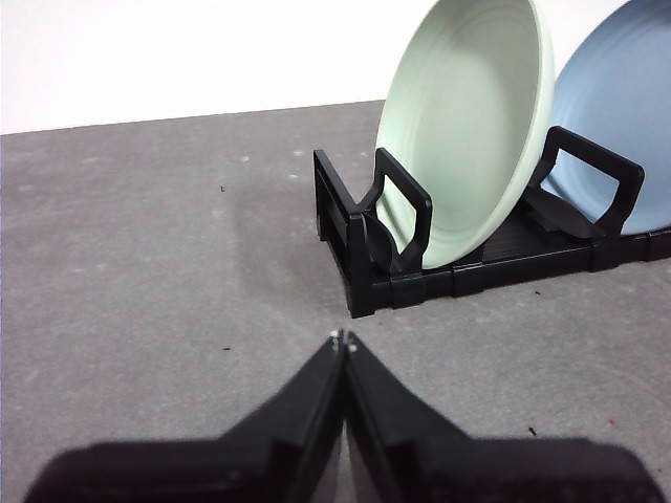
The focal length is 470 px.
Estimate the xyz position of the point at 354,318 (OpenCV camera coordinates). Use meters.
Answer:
(0.008, 0.045, 0.323)

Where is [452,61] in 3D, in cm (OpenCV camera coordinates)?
(8.2, -14.4, 36.0)

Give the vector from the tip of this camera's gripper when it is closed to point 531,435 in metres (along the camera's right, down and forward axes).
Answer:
(0.094, 0.063, 0.120)

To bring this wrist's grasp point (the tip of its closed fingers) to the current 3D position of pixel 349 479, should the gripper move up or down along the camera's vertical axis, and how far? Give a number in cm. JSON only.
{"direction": "down", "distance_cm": 7.8}

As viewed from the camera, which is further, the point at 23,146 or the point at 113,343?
the point at 23,146

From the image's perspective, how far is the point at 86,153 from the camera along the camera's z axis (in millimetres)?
588

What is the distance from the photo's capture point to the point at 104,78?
663mm

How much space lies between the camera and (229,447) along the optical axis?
0.056m

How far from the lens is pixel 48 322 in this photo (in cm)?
32.4

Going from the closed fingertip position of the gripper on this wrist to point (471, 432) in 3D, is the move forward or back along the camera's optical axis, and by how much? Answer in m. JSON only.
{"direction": "forward", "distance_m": 0.122}

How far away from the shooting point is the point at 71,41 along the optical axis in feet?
2.080

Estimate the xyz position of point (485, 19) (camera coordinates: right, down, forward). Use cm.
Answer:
(9.5, -15.5, 31.9)

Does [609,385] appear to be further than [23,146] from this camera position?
No

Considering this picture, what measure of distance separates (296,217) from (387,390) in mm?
357

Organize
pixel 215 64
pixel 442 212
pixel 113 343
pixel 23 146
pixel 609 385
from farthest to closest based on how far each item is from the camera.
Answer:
pixel 215 64 > pixel 23 146 > pixel 442 212 > pixel 113 343 > pixel 609 385

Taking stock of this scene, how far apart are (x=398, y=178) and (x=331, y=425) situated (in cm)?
26.3

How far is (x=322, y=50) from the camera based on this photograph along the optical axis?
71.0 cm

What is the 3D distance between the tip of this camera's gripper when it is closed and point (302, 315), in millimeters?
205

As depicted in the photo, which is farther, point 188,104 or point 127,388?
point 188,104

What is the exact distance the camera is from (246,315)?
32.7 cm

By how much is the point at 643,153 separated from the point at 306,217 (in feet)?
0.929

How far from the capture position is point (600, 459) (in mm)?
54

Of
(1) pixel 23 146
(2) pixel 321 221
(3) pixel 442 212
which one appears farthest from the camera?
(1) pixel 23 146

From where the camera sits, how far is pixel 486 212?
0.962 ft

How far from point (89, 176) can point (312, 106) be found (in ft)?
1.128

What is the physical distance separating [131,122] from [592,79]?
23.36 inches

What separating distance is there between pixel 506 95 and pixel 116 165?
1.465 ft
